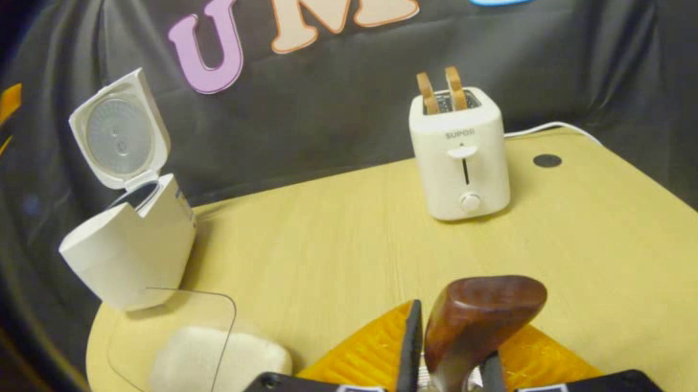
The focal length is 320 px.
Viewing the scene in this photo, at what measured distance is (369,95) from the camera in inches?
27.60

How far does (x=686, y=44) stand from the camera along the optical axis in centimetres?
30.1

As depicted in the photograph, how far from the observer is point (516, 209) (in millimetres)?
404

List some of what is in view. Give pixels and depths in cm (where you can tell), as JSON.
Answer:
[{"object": "white toaster", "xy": [460, 149], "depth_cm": 36.5}, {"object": "wooden table", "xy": [654, 279], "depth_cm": 19.9}, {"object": "cooker", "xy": [127, 246]}, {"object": "dark wooden spoon", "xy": [480, 312], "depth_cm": 7.4}]

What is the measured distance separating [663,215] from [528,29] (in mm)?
544

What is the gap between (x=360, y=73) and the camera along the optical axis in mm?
677

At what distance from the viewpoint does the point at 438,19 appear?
1.869 ft

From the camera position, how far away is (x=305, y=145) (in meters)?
0.798

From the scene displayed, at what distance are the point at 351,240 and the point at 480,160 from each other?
0.237 metres

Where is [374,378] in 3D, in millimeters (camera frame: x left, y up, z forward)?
(-2, -65, 83)

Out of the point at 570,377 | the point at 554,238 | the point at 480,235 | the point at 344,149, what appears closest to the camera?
the point at 570,377

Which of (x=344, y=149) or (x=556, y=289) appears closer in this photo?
(x=556, y=289)

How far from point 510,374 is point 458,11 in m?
0.738

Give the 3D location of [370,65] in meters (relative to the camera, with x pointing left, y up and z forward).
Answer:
(-0.032, 0.342, 0.663)

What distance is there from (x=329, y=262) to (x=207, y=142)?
2.025 ft

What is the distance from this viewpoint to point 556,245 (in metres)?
0.313

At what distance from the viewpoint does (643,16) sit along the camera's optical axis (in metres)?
0.369

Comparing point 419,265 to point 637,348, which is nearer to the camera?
point 637,348
